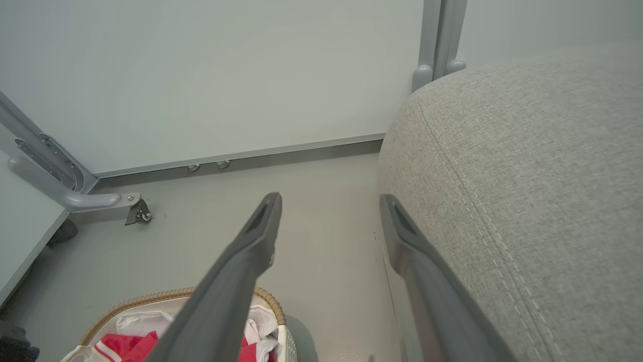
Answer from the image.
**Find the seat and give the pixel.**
[527, 176]

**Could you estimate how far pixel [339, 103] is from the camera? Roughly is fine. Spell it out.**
Sixty centimetres.

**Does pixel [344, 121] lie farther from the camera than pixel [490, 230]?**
Yep.

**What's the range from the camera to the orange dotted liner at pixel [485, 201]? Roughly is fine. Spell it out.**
No orange dotted liner in this image.

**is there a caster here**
Yep.

